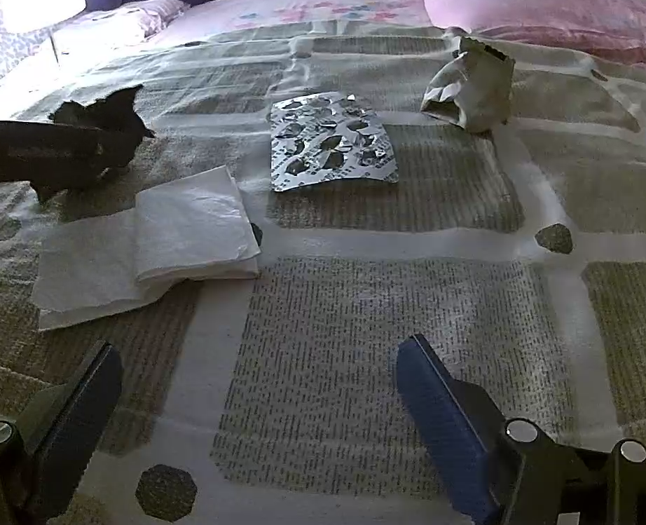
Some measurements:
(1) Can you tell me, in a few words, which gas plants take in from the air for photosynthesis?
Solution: Carbon dioxide
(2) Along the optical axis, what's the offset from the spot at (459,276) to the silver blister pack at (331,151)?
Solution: 4.1 cm
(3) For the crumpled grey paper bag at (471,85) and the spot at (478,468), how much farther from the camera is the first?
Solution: 10.6 cm
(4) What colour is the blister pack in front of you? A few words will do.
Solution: Shiny silver
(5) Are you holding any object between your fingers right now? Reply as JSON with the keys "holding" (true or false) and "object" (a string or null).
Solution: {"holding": false, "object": null}
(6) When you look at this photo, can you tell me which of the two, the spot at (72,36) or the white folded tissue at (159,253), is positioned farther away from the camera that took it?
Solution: the spot at (72,36)
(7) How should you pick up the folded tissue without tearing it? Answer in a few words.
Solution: Pinch several layers gently, lift slowly
